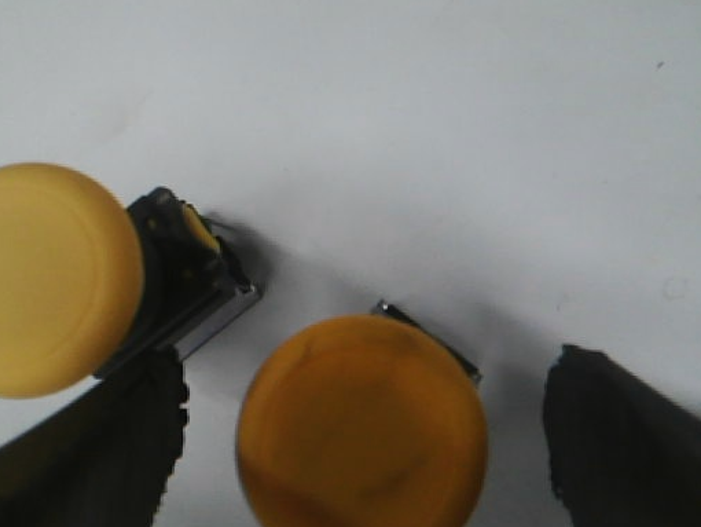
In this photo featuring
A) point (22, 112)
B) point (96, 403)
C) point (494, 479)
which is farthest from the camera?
point (22, 112)

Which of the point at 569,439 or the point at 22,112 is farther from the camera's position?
the point at 22,112

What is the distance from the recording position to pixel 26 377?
0.108 metres

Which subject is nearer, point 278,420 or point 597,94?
point 278,420

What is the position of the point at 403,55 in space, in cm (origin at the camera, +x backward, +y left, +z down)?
(-18.4, -1.5, -5.7)

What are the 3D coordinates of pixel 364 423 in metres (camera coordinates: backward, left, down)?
(-0.102, -0.002, 0.024)

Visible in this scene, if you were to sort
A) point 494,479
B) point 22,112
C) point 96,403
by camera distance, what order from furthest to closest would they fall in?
point 22,112
point 494,479
point 96,403

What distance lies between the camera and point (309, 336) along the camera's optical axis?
106 mm

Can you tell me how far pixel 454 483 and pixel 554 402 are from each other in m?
0.031

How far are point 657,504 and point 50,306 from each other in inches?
3.63

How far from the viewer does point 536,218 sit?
0.176 meters

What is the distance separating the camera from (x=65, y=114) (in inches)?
7.63

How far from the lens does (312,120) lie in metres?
0.185

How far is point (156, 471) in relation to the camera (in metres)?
0.109

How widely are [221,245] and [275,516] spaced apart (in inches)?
3.22

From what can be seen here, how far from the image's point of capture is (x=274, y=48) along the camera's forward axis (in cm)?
18.9

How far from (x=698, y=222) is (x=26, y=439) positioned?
0.157m

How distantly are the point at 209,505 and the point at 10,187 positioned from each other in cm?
10.3

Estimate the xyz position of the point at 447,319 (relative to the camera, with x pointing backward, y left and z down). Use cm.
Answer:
(-17.6, -2.5, 1.5)

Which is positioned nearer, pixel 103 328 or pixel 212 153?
pixel 103 328

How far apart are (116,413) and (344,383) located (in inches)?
1.28

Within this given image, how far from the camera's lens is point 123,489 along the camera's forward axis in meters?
0.097

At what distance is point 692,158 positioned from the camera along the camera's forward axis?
0.172 meters
